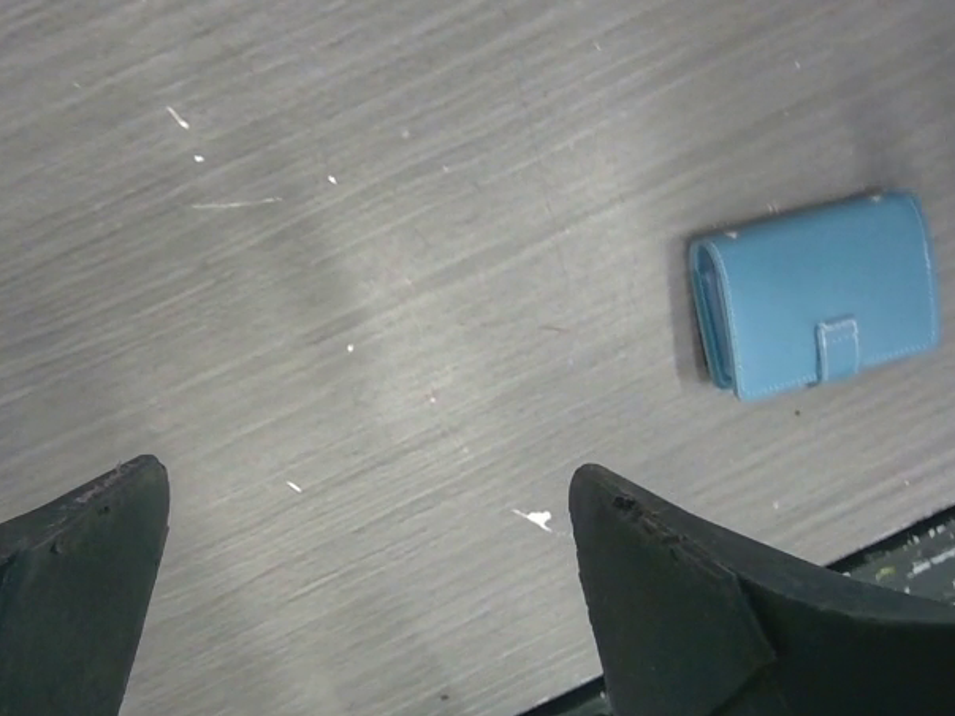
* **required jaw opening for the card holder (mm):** 109
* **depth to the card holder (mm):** 305
